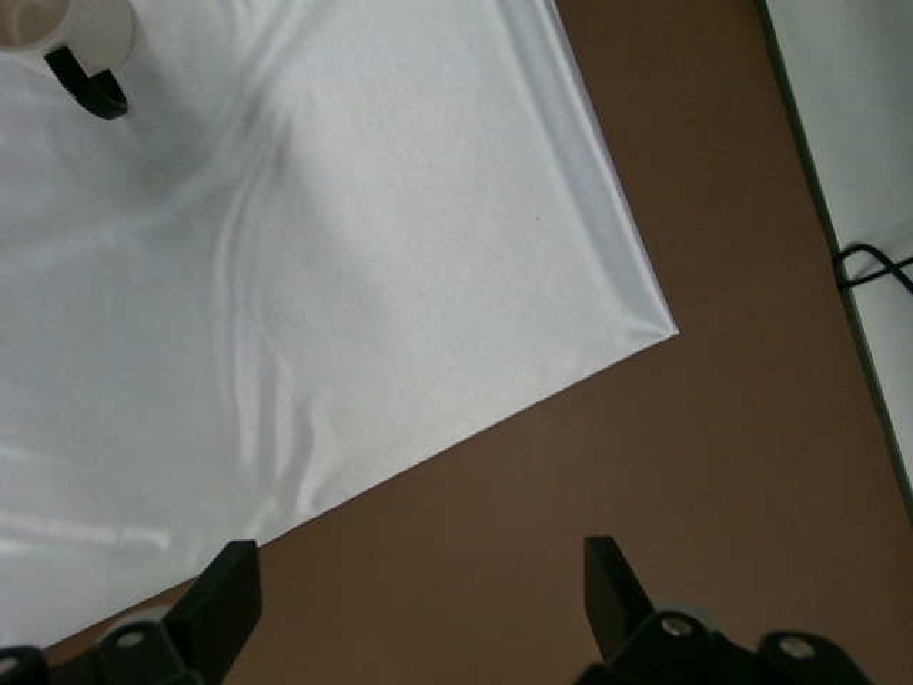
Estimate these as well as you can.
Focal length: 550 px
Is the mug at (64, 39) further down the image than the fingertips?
No.
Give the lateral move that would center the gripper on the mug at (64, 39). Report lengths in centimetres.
I need to move sideways to line up with the mug at (64, 39), and the move is 23 cm left.
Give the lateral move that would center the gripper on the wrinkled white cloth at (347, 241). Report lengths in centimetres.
I need to move sideways to line up with the wrinkled white cloth at (347, 241), and the move is 8 cm left.
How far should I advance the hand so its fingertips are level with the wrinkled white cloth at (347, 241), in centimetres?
To be level with the wrinkled white cloth at (347, 241), the gripper must still advance 31 cm.
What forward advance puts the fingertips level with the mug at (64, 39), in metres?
The gripper's remaining advance to be level with the mug at (64, 39) is 0.20 m.
